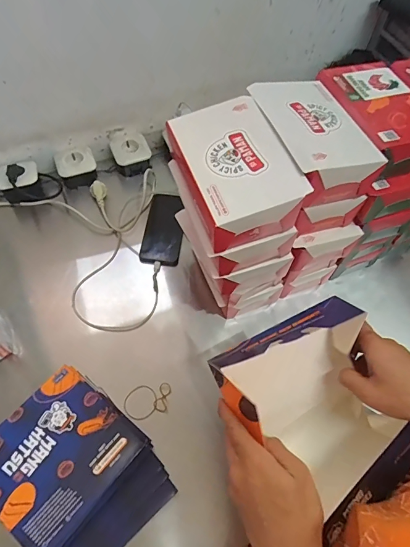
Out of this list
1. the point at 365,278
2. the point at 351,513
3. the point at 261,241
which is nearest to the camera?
the point at 351,513

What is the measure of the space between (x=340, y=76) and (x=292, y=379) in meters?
0.436

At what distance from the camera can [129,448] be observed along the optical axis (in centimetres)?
50.4

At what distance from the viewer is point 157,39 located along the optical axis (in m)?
0.800

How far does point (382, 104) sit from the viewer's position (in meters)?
0.518

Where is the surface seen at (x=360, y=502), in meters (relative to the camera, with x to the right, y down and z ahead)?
(0.154, 0.228, 0.366)

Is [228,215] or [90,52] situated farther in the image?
[90,52]

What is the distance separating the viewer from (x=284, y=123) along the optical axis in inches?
17.98

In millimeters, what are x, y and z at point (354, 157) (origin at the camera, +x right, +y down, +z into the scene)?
(180, -140, 444)

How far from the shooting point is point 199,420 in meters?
0.609

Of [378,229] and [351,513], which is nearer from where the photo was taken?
[351,513]

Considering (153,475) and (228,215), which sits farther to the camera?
(153,475)

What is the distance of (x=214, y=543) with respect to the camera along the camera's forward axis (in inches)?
20.13

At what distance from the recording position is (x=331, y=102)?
19.77 inches

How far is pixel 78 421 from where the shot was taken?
0.507 m

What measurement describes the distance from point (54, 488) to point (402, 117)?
0.666 meters

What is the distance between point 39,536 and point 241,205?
467 millimetres

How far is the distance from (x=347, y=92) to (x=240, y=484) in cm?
51.1

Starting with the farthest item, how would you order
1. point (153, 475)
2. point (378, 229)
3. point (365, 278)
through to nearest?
point (365, 278) → point (378, 229) → point (153, 475)

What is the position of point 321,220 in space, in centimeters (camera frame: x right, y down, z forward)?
(16.5, -7.6, 52.1)

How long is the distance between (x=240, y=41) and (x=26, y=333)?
80.0 centimetres

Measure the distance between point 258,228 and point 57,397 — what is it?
364 mm

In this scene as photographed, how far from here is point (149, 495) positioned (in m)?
0.529
